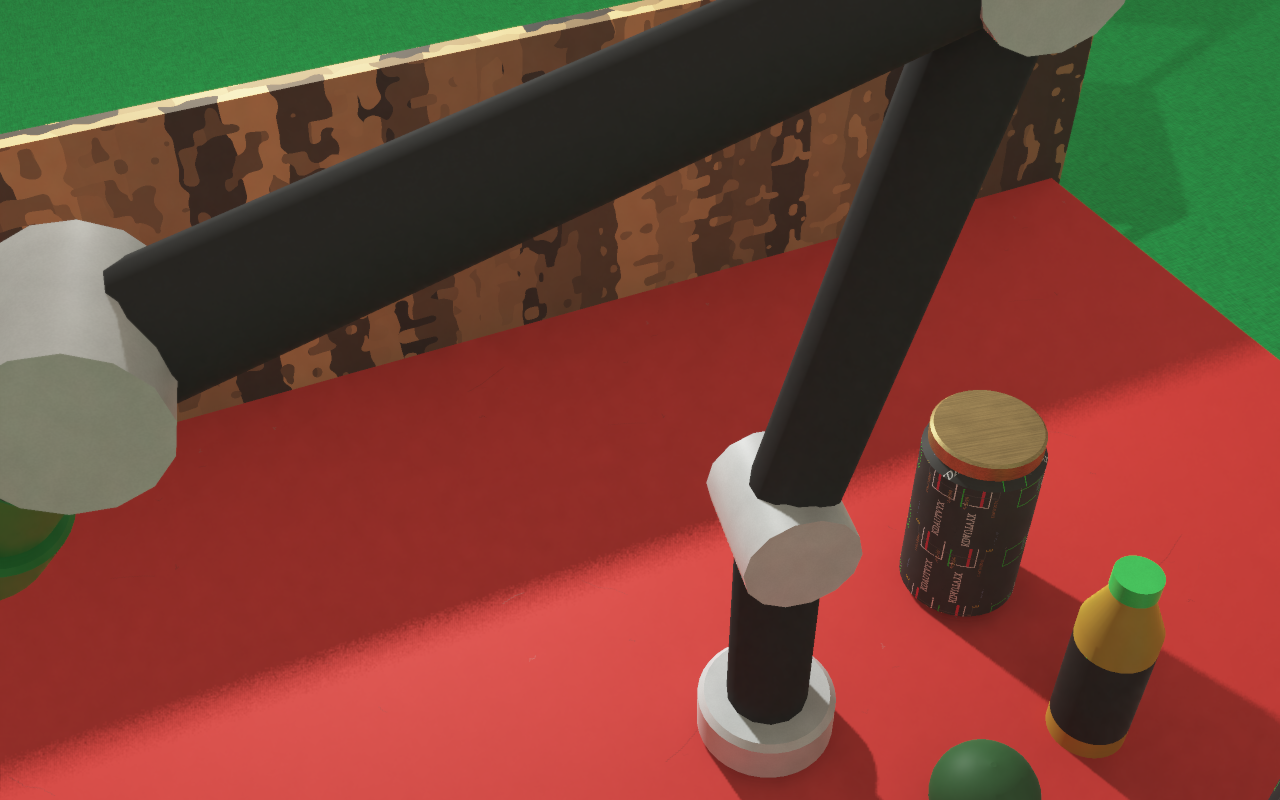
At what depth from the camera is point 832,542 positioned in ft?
2.402

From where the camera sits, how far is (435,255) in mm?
473

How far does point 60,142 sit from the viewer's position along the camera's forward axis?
36.94 inches

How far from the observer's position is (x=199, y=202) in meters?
1.010

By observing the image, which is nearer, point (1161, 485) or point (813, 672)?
point (813, 672)

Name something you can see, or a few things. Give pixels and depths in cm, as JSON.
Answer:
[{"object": "jar", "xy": [973, 501], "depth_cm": 88.0}]

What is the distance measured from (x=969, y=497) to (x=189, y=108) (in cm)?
60.7

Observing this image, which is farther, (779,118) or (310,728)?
(310,728)

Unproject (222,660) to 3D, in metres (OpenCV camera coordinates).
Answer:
(-0.291, 0.182, 0.940)

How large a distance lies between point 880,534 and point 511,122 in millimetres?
625

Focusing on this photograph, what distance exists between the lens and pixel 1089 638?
0.815m

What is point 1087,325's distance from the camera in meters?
1.209

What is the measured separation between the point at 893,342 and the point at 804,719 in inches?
12.01

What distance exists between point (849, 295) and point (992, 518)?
301 mm

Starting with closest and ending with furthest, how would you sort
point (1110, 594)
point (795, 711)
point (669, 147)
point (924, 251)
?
point (669, 147) → point (924, 251) → point (1110, 594) → point (795, 711)

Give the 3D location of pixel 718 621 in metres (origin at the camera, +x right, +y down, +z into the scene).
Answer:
(0.056, 0.158, 0.962)

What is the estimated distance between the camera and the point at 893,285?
63.7 centimetres

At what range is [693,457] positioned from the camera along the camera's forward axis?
1.087 meters
